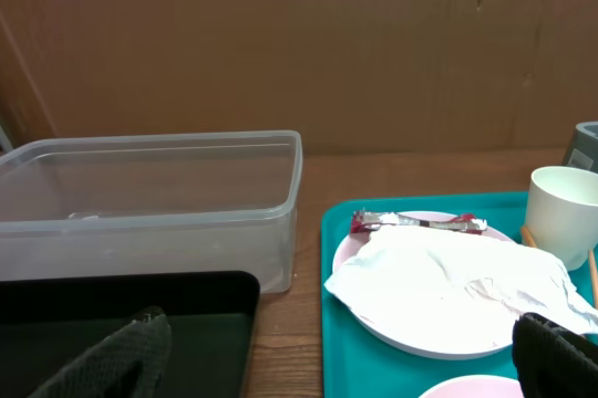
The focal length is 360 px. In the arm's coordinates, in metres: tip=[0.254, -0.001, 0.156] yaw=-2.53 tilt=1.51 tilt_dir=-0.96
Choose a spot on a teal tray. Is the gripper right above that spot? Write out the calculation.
Teal tray: pixel (370, 369)
Spot straight below the gripper: below the image
Error right in the image ≈ 0.021 m
Error up in the image ≈ 0.101 m
Image right, in the arm's axes = (cos(yaw), sin(yaw)) = (cos(-2.53), sin(-2.53)) = (-0.819, -0.574)
Image up, in the arm's axes = (-sin(yaw), cos(yaw)) = (0.574, -0.819)
Move = error right × image right + error up × image up = 0.021 × (-0.819, -0.574) + 0.101 × (0.574, -0.819) = (0.041, -0.095) m
Goal = tip + move = (0.254, -0.001) + (0.041, -0.095) = (0.295, -0.096) m
Length of the move = √(0.041² + (-0.095)²) = 0.103 m
Lined up (within 0.02 m)? 0.103 ≥ 0.02, so no
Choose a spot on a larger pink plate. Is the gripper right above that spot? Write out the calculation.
Larger pink plate: pixel (384, 336)
Spot straight below the gripper: below the image
Error right in the image ≈ 0.031 m
Error up in the image ≈ 0.112 m
Image right, in the arm's axes = (cos(yaw), sin(yaw)) = (cos(-2.53), sin(-2.53)) = (-0.819, -0.574)
Image up, in the arm's axes = (-sin(yaw), cos(yaw)) = (0.574, -0.819)
Move = error right × image right + error up × image up = 0.031 × (-0.819, -0.574) + 0.112 × (0.574, -0.819) = (0.039, -0.110) m
Goal = tip + move = (0.254, -0.001) + (0.039, -0.110) = (0.293, -0.111) m
Length of the move = √(0.039² + (-0.110)²) = 0.117 m
Lined up (within 0.02 m)? 0.117 ≥ 0.02, so no
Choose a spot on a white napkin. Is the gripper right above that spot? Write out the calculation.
White napkin: pixel (442, 285)
Spot straight below the gripper: below the image
Error right in the image ≈ 0.082 m
Error up in the image ≈ 0.156 m
Image right, in the arm's axes = (cos(yaw), sin(yaw)) = (cos(-2.53), sin(-2.53)) = (-0.819, -0.574)
Image up, in the arm's axes = (-sin(yaw), cos(yaw)) = (0.574, -0.819)
Move = error right × image right + error up × image up = 0.082 × (-0.819, -0.574) + 0.156 × (0.574, -0.819) = (0.022, -0.175) m
Goal = tip + move = (0.254, -0.001) + (0.022, -0.175) = (0.276, -0.176) m
Length of the move = √(0.022² + (-0.175)²) = 0.176 m
Lined up (within 0.02 m)? 0.176 ≥ 0.02, so no
